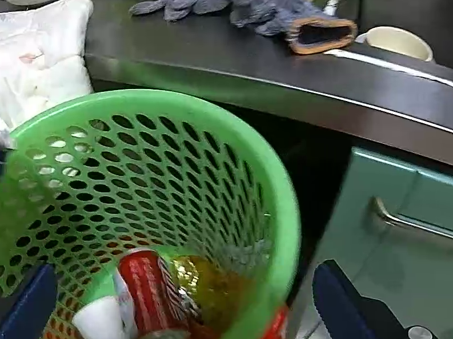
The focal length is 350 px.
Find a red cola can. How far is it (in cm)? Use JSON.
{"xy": [153, 310], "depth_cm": 32.7}
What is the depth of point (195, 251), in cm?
43.7
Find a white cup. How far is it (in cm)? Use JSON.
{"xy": [384, 37], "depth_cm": 29.3}
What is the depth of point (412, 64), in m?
0.253
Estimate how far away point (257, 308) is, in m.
0.174
